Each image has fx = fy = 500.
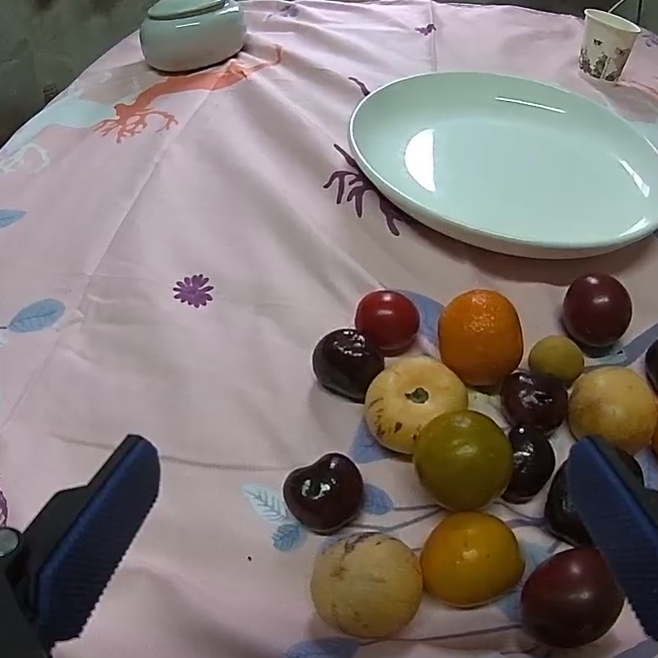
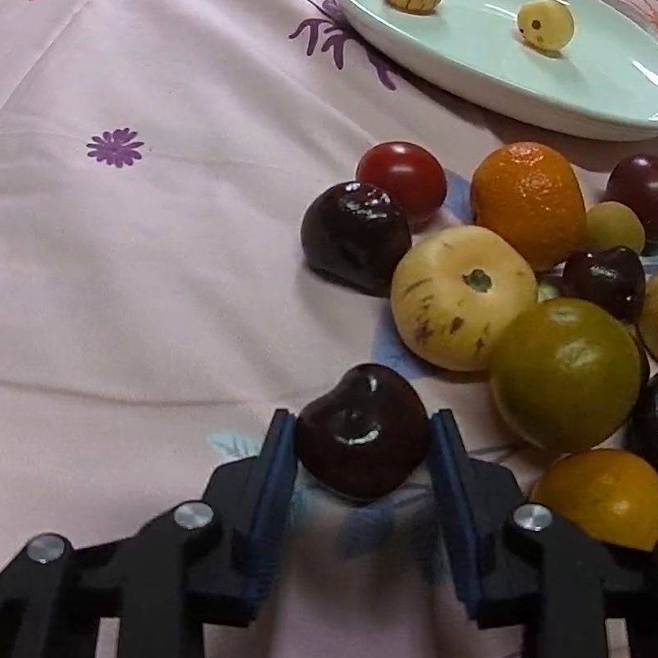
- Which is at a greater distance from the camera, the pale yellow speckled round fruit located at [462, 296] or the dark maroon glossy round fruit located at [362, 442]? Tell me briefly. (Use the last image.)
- The pale yellow speckled round fruit is deeper.
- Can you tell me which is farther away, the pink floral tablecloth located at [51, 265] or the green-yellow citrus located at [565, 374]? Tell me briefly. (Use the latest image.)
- The pink floral tablecloth is more distant.
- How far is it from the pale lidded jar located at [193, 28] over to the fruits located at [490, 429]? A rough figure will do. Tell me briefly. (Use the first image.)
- My estimate is 22 in.
